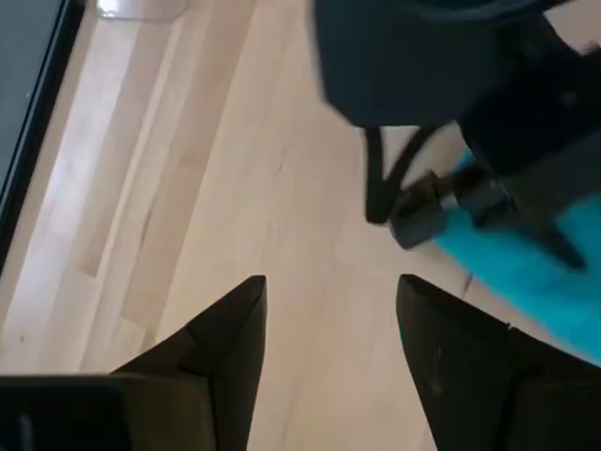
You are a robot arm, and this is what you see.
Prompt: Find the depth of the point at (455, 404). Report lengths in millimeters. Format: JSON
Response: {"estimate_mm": 77}

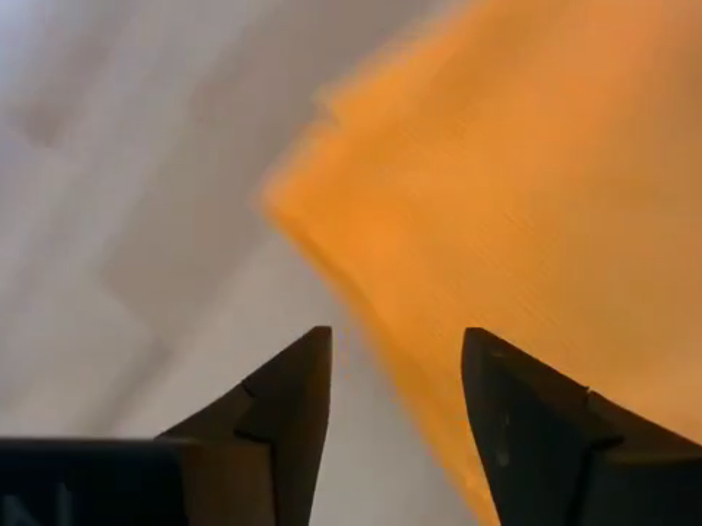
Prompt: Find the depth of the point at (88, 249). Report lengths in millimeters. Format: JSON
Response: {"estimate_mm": 183}

